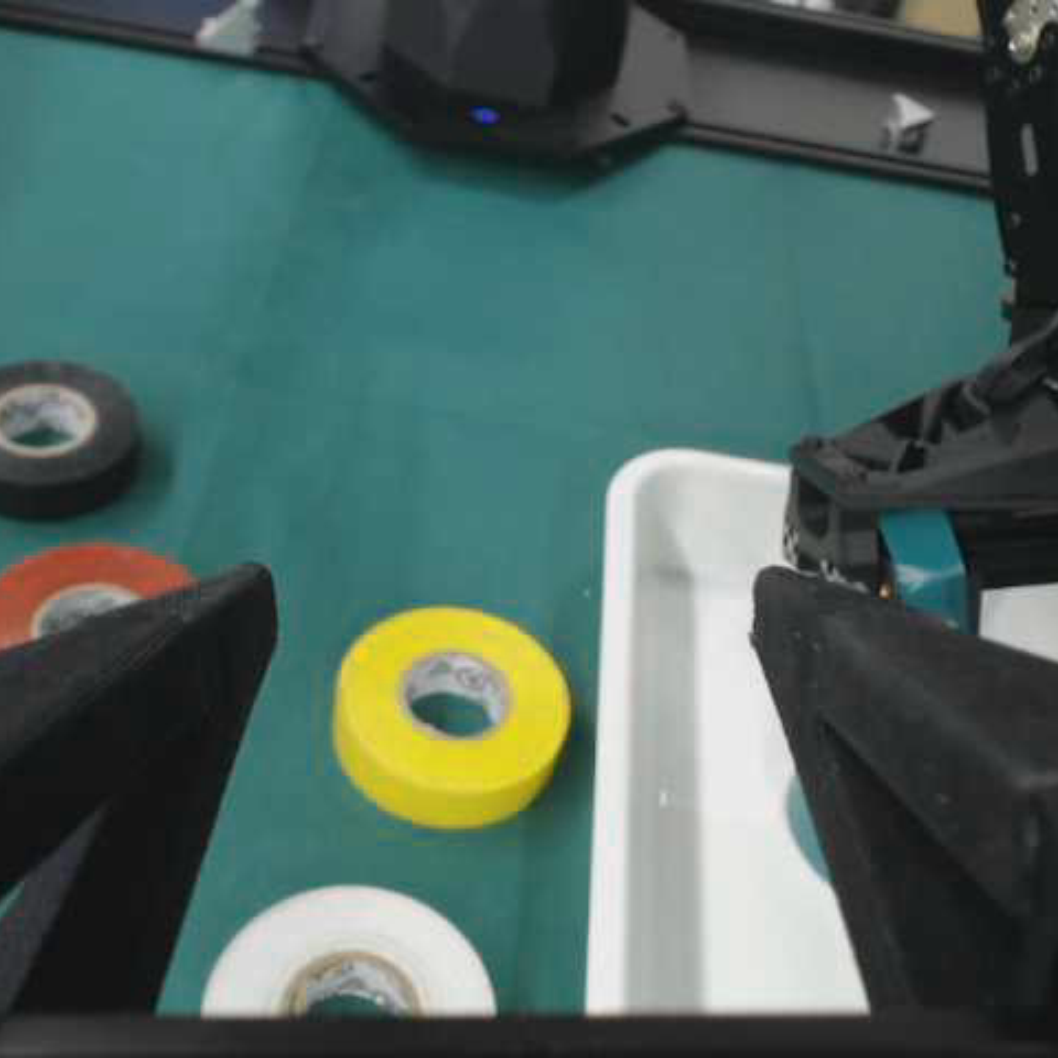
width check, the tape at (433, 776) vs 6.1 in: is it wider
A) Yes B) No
B

